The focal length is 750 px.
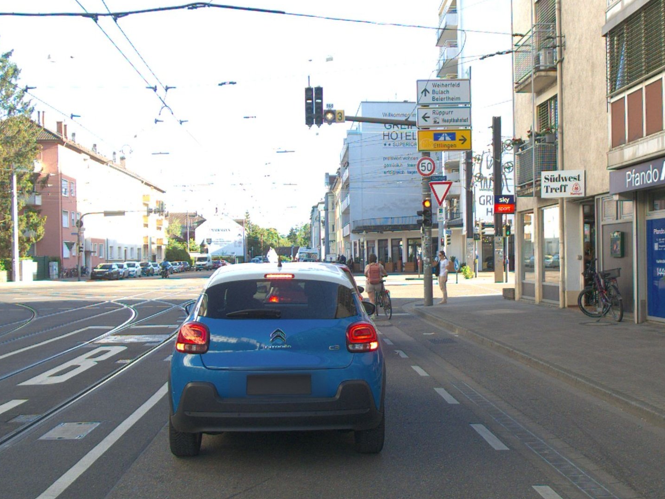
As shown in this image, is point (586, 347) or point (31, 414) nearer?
point (31, 414)

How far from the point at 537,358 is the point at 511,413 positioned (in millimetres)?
3151

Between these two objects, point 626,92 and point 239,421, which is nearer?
point 239,421

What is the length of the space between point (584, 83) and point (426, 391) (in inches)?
442

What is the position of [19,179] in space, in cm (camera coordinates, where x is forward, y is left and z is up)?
(6334, 2589, 552)

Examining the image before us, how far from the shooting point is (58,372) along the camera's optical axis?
1041cm

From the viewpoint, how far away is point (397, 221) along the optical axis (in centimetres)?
7412

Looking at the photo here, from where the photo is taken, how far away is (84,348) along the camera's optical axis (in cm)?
1335

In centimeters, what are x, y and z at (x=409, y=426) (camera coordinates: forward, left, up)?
(709, -73, -159)

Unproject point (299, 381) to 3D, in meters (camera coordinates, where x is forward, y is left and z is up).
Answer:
(5.51, 0.24, -0.92)

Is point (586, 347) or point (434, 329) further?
point (434, 329)

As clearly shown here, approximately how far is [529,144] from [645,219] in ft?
23.3

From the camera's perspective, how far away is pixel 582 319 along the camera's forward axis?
51.1 ft

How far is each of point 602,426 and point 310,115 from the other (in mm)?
17582

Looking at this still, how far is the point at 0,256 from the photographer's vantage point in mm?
69306

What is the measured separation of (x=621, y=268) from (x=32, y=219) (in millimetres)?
55009

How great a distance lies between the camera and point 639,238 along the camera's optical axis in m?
14.5

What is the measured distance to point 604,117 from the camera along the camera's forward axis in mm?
16287

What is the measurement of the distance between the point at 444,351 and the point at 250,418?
303 inches

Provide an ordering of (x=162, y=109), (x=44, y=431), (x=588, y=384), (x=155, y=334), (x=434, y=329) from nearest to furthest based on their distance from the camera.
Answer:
(x=44, y=431) → (x=588, y=384) → (x=155, y=334) → (x=434, y=329) → (x=162, y=109)

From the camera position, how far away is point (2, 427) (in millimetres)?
6996

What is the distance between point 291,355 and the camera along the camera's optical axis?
220 inches

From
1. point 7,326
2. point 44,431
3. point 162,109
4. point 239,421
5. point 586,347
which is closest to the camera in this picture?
point 239,421
